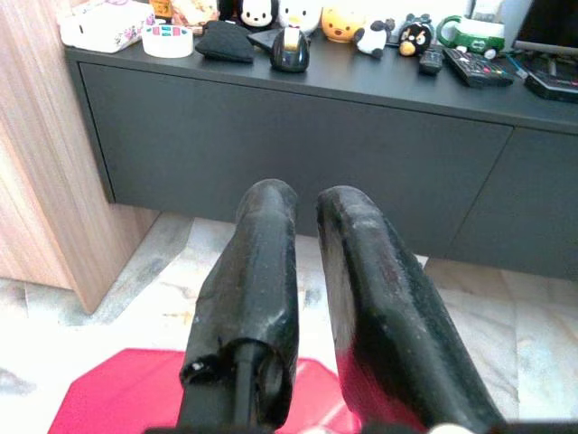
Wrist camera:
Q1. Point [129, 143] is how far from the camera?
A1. 27.9 in.

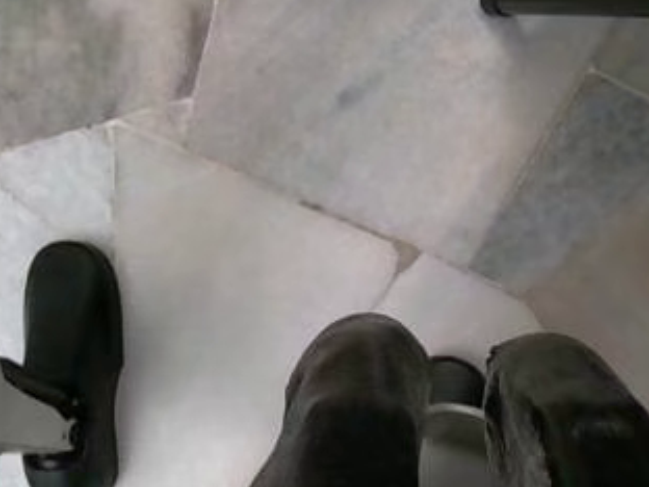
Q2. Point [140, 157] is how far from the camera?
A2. 25.8 in.

